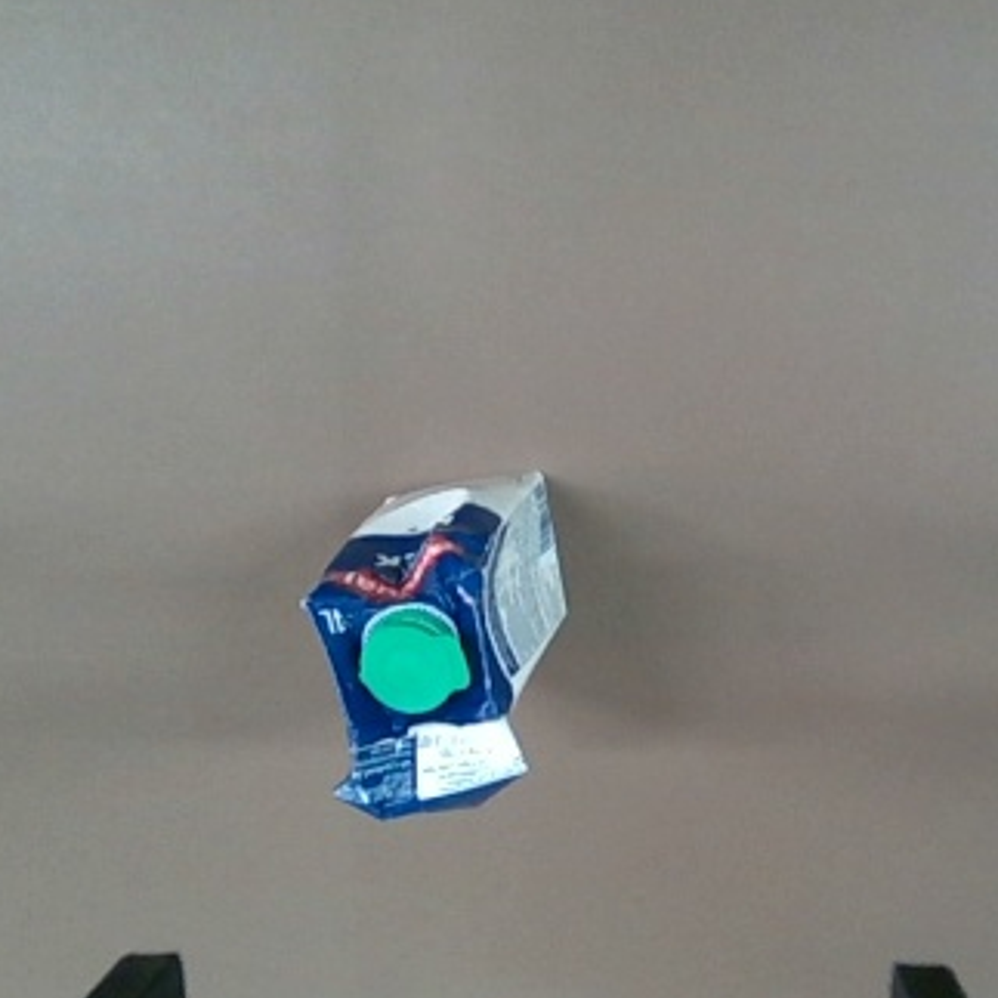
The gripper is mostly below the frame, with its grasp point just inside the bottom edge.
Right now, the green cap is 216 millimeters from the gripper tips.
